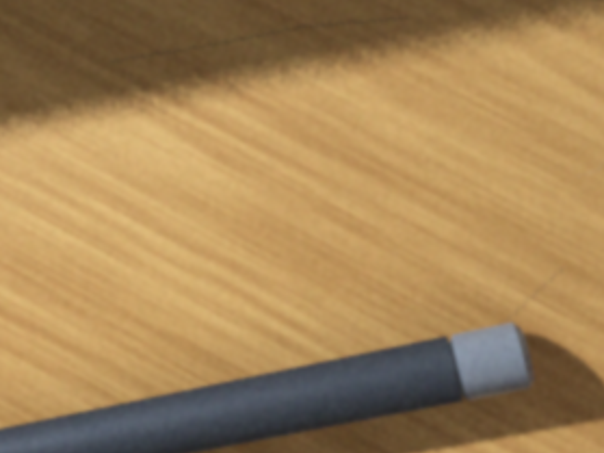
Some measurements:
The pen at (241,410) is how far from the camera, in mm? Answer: 141
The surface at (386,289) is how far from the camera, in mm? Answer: 147
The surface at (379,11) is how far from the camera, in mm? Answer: 141
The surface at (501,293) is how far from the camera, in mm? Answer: 145
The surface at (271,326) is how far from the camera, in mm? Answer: 149
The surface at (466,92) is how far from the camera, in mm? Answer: 142
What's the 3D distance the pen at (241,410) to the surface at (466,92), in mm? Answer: 59
